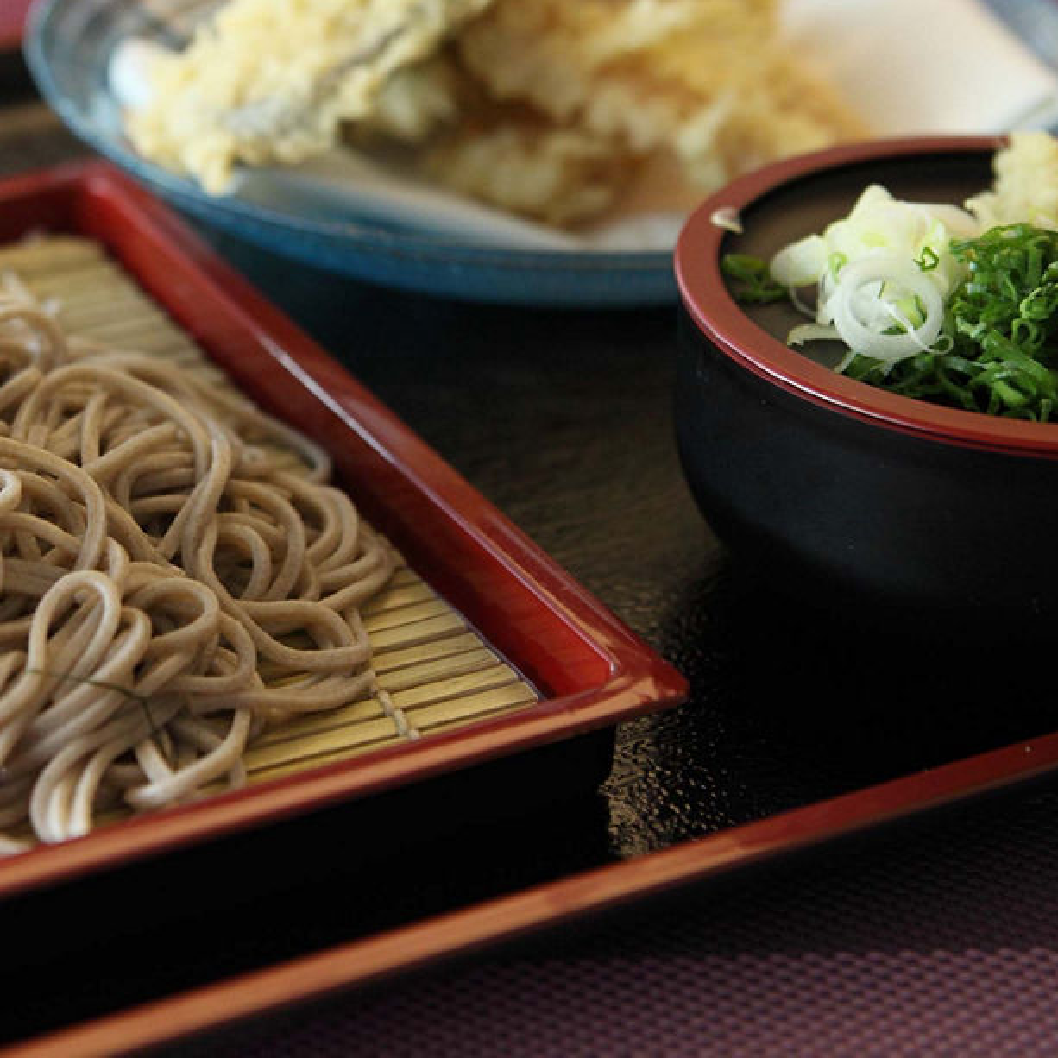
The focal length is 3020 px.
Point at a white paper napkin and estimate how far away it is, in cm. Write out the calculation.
Position in the image: (825, 11)
Opposite edges: (242, 197), (1010, 38)
Apparent size = sqrt((1010 - 242)**2 + (197 - 38)**2) = 784 px
Physical size ~ 15.1 cm
Distance = focal length * physical size / apparent size = 3020 * 15.1 / 784 = 58.2 cm
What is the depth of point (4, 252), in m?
0.556
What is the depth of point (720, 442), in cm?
45.3
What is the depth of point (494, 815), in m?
0.429
